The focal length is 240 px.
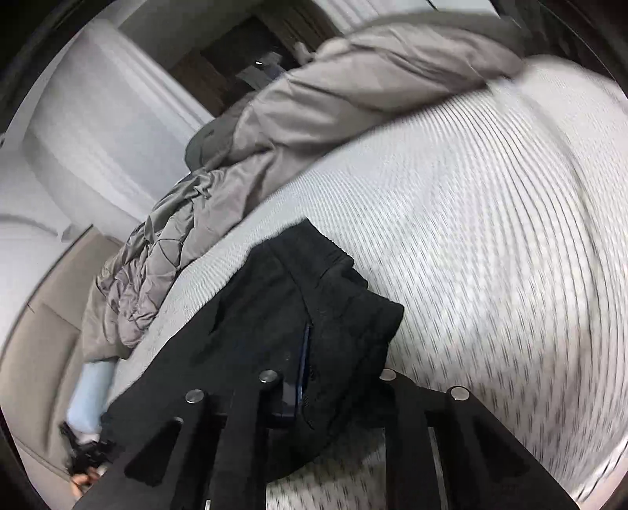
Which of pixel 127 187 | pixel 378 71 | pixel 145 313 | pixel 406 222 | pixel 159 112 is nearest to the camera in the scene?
pixel 406 222

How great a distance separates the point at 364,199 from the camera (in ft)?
1.011

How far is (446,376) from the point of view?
12.2 cm

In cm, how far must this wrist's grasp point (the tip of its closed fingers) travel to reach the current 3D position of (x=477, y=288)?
10.6

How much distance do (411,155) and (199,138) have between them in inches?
31.23

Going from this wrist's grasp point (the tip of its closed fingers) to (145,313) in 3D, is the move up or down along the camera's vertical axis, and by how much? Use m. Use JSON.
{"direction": "down", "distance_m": 0.126}

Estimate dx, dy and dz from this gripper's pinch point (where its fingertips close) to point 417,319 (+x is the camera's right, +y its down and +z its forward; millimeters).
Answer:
(64, -1, 31)

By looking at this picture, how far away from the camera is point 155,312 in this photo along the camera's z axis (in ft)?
2.332

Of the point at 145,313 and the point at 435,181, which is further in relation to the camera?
the point at 145,313

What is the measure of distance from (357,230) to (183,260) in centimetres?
68.7

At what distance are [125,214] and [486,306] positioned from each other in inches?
119.99

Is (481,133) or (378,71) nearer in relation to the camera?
(481,133)

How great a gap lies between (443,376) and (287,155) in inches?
22.09

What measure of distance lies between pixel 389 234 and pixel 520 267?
0.433 feet

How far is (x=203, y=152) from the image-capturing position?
0.686 meters

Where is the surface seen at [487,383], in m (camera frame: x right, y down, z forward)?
(0.091, 0.064, 0.103)

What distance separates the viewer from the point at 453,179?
22.3cm

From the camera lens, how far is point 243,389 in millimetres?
76

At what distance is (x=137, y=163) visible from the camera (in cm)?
175.6

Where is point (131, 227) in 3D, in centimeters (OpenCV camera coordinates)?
(-216.4, -46.0, 212.9)

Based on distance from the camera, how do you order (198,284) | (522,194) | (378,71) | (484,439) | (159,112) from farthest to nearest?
(159,112), (198,284), (378,71), (522,194), (484,439)

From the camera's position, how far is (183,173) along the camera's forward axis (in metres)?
1.950

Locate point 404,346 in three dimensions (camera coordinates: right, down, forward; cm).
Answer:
(5.4, 5.3, 15.4)

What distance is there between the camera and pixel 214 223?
2.131ft

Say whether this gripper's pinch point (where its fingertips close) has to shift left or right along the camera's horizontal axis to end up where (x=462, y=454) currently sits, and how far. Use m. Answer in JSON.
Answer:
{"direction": "right", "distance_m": 0.036}

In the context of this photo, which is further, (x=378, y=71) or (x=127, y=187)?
(x=127, y=187)

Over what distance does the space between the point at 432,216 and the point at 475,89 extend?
0.349 metres
